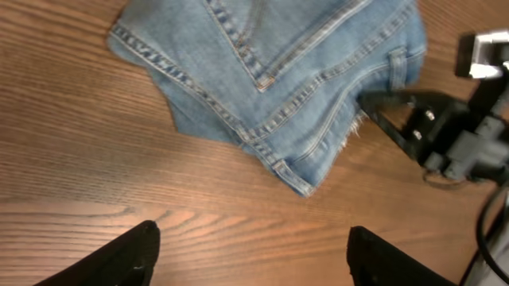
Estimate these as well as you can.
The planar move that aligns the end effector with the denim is 0.008 m right and 0.031 m up.
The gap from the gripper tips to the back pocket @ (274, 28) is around 0.209 m.
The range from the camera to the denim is 0.243 m.
